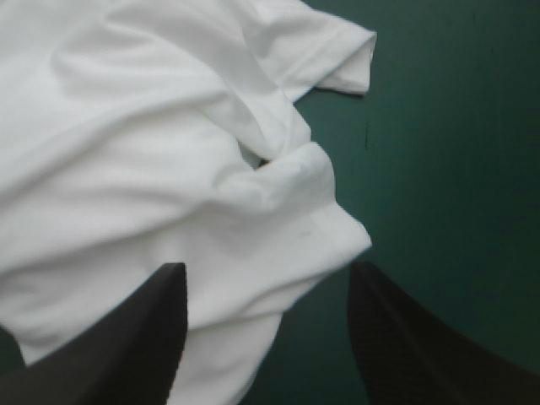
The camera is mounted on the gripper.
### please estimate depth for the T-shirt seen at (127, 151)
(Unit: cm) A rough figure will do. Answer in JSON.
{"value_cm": 26}

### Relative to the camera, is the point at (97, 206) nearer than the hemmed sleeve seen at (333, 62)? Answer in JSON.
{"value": true}

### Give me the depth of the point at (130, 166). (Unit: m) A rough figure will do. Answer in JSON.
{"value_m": 0.26}

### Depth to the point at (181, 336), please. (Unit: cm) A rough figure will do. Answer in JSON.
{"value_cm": 11}

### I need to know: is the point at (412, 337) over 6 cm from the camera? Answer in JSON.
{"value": true}

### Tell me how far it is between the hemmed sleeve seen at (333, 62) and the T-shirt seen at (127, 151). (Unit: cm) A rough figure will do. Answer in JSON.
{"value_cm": 15}

